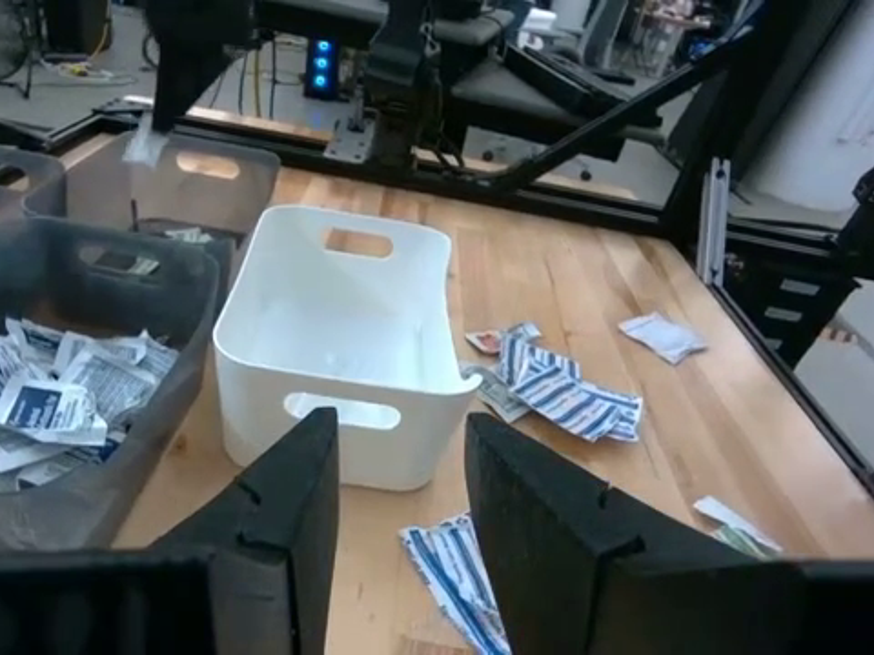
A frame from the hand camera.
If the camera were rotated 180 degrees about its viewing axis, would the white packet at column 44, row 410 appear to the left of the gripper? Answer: no
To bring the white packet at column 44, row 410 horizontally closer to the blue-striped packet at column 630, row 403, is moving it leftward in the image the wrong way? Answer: yes
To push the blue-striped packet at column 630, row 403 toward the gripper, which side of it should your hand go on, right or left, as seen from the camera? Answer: right
